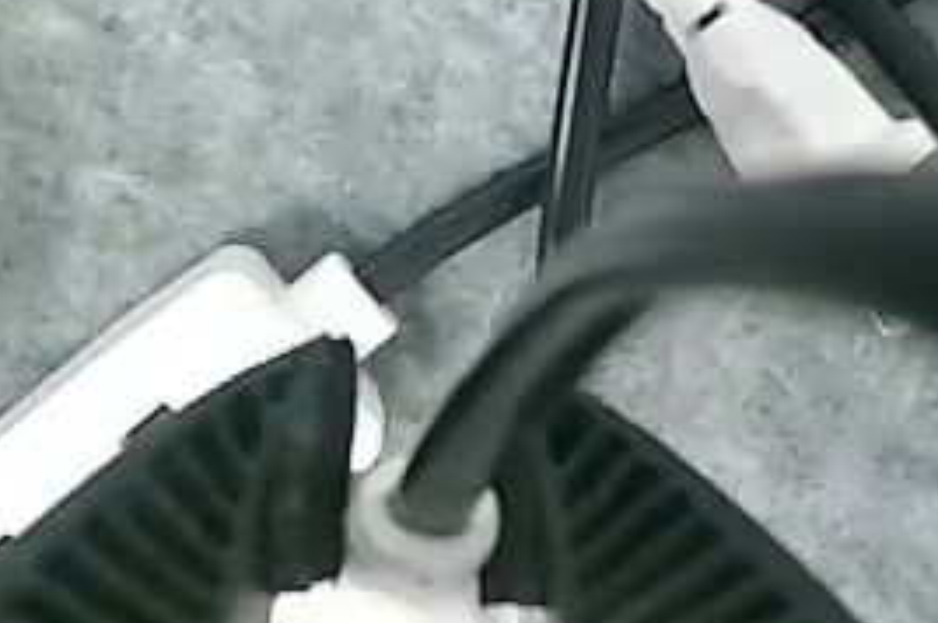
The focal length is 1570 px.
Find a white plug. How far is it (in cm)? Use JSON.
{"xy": [782, 99], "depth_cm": 16.1}
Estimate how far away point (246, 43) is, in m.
0.18
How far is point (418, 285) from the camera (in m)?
0.18
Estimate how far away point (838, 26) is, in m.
0.17
